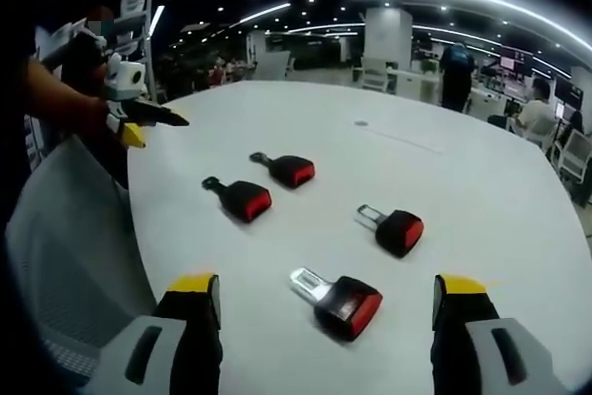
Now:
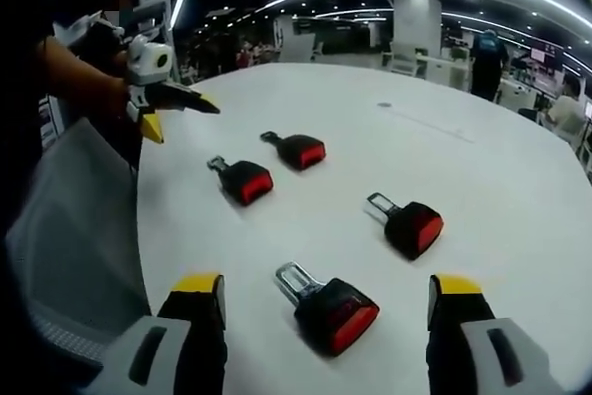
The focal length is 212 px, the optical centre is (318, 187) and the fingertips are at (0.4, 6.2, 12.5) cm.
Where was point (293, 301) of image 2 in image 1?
[307, 298]
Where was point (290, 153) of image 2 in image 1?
[282, 173]
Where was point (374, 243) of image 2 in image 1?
[366, 246]
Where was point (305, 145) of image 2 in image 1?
[296, 165]
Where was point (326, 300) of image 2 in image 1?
[338, 295]
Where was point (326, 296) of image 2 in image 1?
[337, 291]
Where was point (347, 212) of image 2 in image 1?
[340, 222]
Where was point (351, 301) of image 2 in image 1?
[360, 293]
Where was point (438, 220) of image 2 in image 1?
[419, 224]
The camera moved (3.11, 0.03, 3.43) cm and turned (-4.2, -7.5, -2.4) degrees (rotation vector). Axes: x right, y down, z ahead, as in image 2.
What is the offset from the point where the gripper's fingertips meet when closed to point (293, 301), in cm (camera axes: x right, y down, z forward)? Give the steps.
Same point in image 1: (307, 298)
Lens distortion: large, but it has little effect on this depth
Corrected for the turn = (307, 298) rotated by (4.2, 7.5, 2.4) degrees = (331, 279)
Disparity in x = 331 - 293 = 38 px
Pixels from centre = 331 - 318 = 13 px
Depth = (focal length × move right - pixels from centre × move ahead) / disparity = (212 × 3.11 - 13 × 3.43) / 38 = (659.32 - 44.59) / 38 = 614.73 / 38 = 16.2 cm
Right of the camera ≈ -2.1 cm
Down from the camera ≈ 9.8 cm
From the fingertips = (right, down, depth) - fingertips = (-2.1, 9.8, 16.2) - (0.4, 6.2, 12.5) = (-2.5, 3.6, 3.7) cm
Between the fingers? no
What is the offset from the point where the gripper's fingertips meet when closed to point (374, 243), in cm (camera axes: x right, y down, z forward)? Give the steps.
Same point in image 1: (366, 246)
Lens distortion: small
Corrected for the turn = (366, 246) rotated by (4.2, 7.5, 2.4) degrees = (393, 234)
Disparity in x = 393 - 374 = 19 px
Pixels from centre = 393 - 318 = 75 px
Depth = (focal length × move right - pixels from centre × move ahead) / disparity = (212 × 3.11 - 75 × 3.43) / 19 = (659.32 - 257.25) / 19 = 402.07 / 19 = 21.2 cm
Right of the camera ≈ 5.9 cm
Down from the camera ≈ 5.9 cm
From the fingertips = (right, down, depth) - fingertips = (5.9, 5.9, 21.2) - (0.4, 6.2, 12.5) = (5.5, -0.3, 8.7) cm
Between the fingers? no
